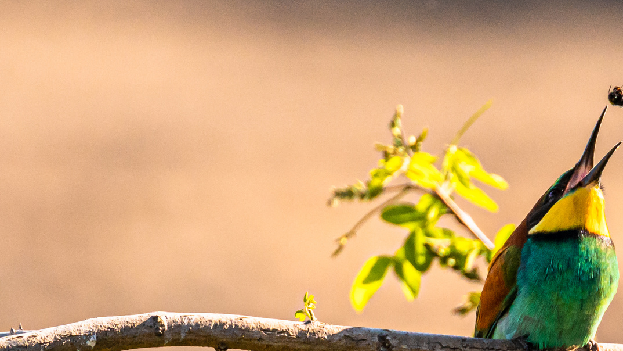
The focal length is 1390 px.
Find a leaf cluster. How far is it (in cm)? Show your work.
Position in the image: (423, 212)
Edge pixels: (406, 297), (486, 103)
Apparent size = sqrt((486 - 406)**2 + (297 - 103)**2) = 210 px
Actual size ~ 11.5 cm
Depth = focal length * actual size / apparent size = 1390 * 11.5 / 210 = 76.1 cm
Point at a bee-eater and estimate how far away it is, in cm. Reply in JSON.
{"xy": [542, 286], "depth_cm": 81.1}
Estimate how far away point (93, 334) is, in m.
0.61
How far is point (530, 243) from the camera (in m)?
0.83
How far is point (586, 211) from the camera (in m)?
0.83
